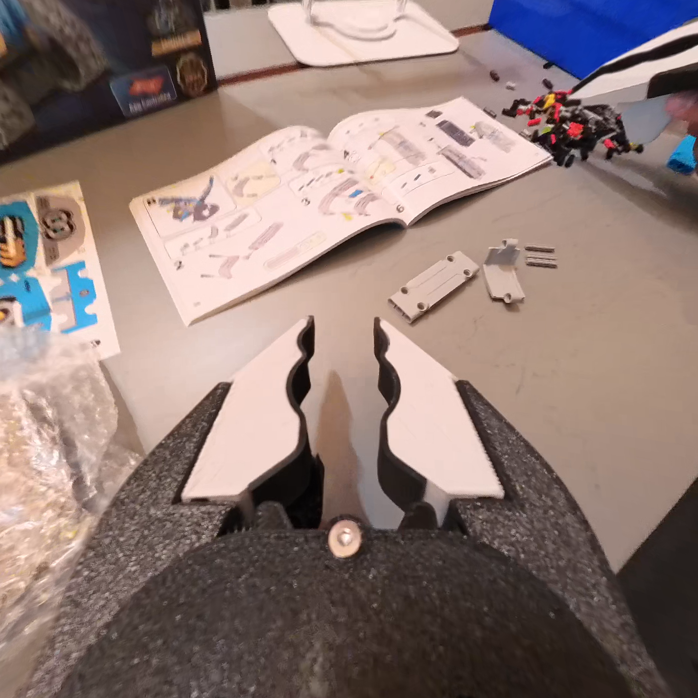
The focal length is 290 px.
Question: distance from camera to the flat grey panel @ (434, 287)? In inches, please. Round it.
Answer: 8 inches

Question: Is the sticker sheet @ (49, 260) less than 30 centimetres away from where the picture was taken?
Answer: Yes

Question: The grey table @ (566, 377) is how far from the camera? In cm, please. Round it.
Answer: 19 centimetres

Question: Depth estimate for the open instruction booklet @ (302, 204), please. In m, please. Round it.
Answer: 0.22 metres

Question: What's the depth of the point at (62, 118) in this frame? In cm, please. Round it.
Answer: 24 centimetres

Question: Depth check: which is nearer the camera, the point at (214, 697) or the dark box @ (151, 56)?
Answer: The point at (214, 697)

